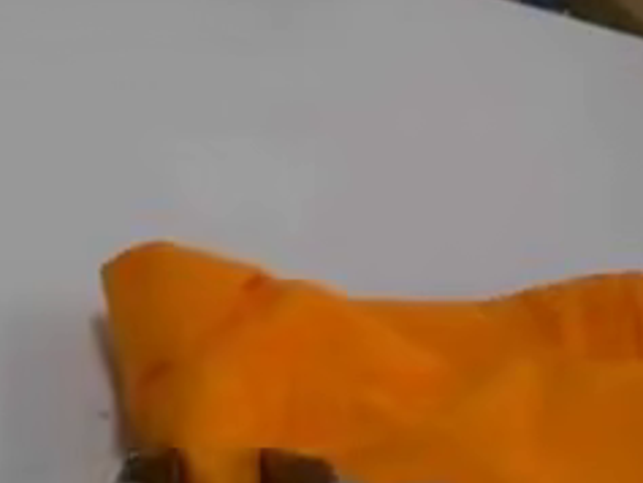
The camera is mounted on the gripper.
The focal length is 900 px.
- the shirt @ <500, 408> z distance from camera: 31.0 cm
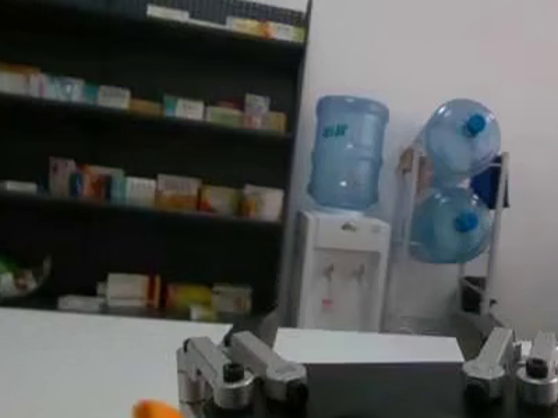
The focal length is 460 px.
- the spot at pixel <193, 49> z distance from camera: 175.8 cm
